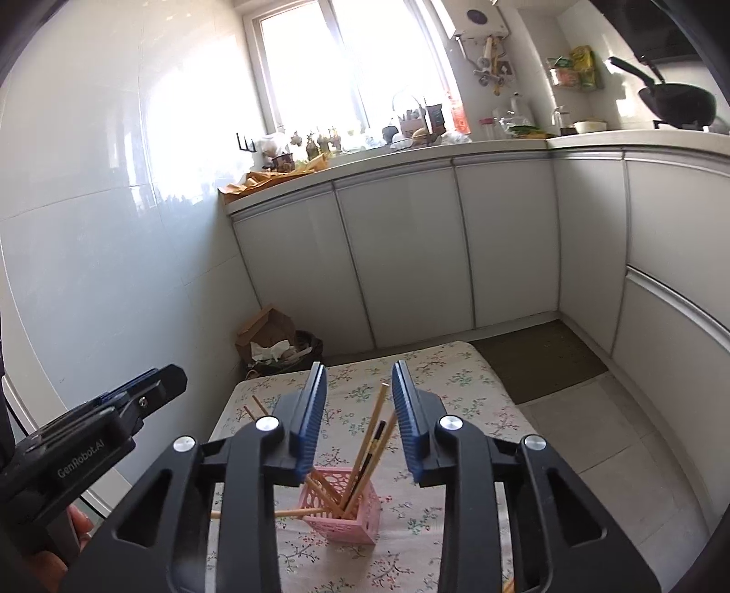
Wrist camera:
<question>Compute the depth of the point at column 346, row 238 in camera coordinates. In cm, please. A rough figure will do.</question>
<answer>93</answer>
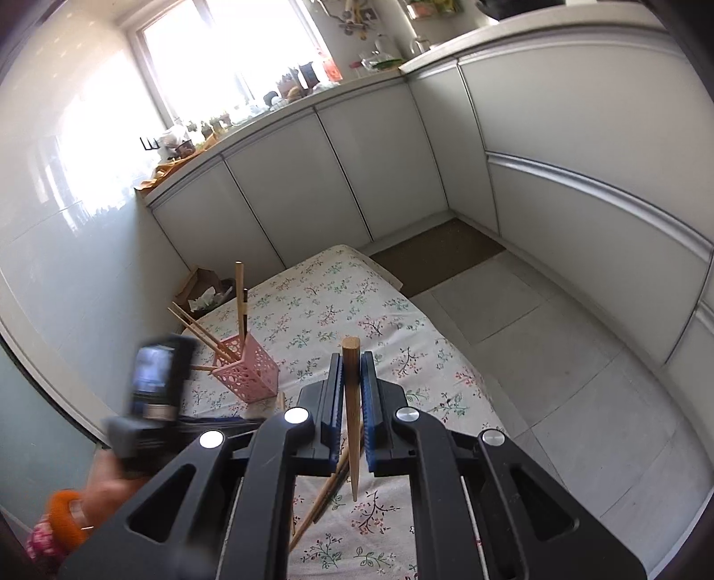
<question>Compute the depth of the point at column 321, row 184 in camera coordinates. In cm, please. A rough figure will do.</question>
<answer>103</answer>
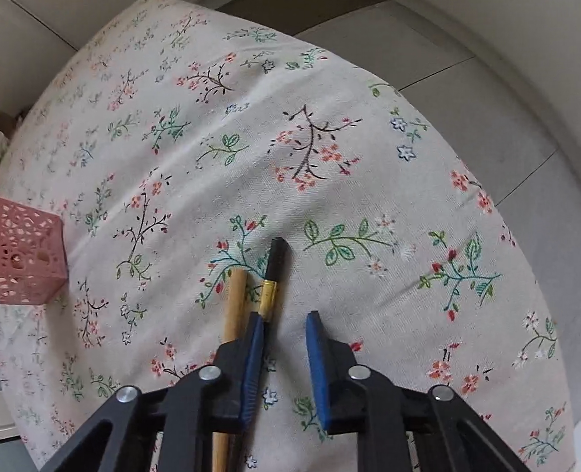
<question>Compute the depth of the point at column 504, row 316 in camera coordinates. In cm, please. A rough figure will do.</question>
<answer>10</answer>
